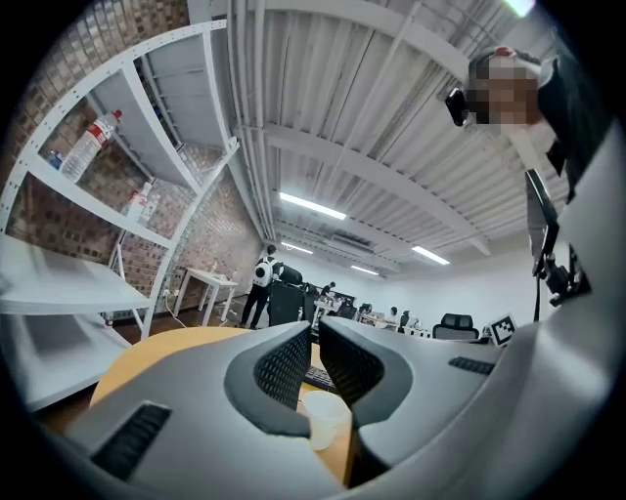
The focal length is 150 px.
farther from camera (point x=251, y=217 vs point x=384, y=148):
point x=251, y=217
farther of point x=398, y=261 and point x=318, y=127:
point x=398, y=261
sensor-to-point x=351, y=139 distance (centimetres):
158
